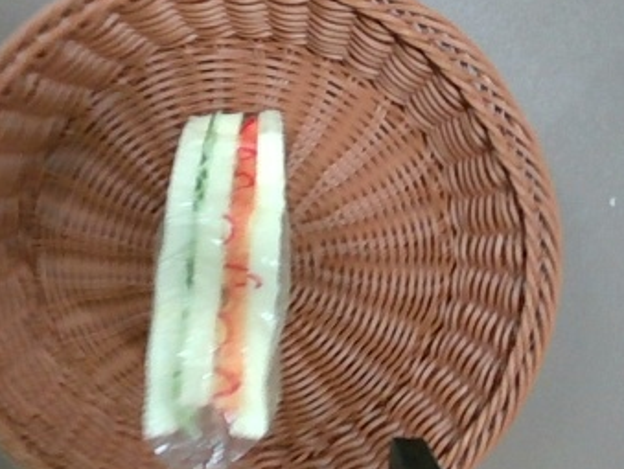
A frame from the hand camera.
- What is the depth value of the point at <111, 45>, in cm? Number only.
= 32.0
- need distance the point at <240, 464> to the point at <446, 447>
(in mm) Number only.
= 111
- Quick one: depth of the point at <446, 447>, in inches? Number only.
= 14.0
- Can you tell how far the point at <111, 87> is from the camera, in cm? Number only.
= 34.5
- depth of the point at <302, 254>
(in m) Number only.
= 0.358
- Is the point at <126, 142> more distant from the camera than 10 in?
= Yes.
